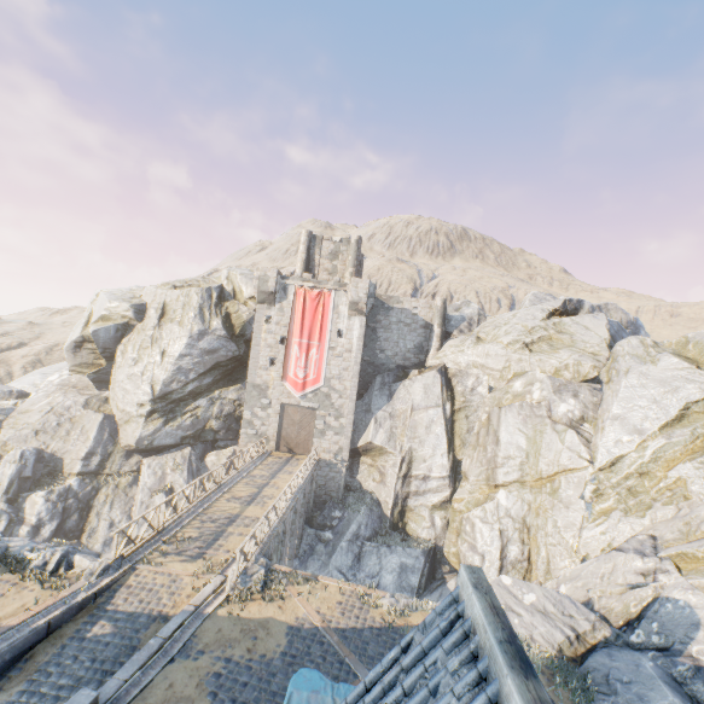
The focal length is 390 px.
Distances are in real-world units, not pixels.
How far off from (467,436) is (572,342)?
10.4m

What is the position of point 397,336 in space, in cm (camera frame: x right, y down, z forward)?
(406, -134, 3412)

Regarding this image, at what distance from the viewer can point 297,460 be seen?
29.4 meters

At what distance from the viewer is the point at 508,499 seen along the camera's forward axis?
2218cm

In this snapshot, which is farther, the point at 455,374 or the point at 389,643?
the point at 455,374

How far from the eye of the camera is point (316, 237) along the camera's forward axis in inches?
1464

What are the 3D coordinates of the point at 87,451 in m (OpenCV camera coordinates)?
(-21.06, 7.94, 31.08)

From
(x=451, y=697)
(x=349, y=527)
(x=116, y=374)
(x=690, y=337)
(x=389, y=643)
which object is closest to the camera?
(x=451, y=697)

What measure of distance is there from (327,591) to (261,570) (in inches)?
96.2

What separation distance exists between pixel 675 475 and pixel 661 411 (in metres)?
3.38

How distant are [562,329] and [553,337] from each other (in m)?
1.28

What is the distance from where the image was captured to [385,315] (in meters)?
34.3

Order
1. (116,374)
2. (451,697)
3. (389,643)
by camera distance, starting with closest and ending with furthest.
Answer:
(451,697) → (389,643) → (116,374)

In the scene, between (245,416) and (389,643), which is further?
(245,416)

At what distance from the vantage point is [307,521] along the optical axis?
29904mm

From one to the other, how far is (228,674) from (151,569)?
5524mm

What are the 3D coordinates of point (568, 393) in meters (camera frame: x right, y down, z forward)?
(13.36, 2.57, 23.50)

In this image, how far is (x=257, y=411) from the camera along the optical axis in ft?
104

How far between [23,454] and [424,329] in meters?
32.9

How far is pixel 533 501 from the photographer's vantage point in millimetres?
21271

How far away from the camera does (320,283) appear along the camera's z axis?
31721mm

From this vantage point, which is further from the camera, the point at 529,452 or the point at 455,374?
the point at 455,374

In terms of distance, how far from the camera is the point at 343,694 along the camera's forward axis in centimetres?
552
